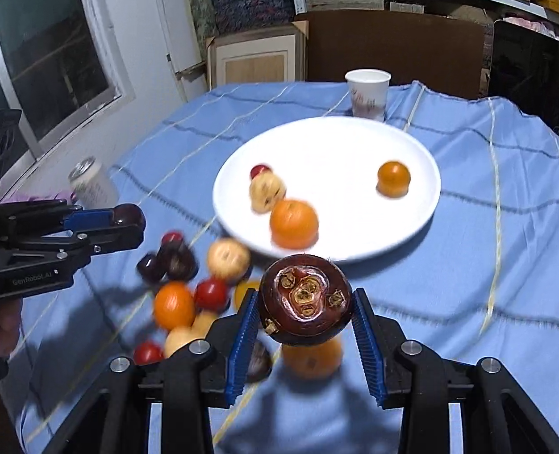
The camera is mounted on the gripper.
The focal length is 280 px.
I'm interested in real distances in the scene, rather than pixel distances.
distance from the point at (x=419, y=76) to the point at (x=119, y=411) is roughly 1346mm
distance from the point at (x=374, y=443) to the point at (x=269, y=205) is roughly 246mm
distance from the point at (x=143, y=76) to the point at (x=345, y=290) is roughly 1584mm
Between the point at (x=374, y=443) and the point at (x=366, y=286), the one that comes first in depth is the point at (x=374, y=443).
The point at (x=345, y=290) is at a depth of 112mm.
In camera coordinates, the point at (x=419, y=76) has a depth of 976mm.
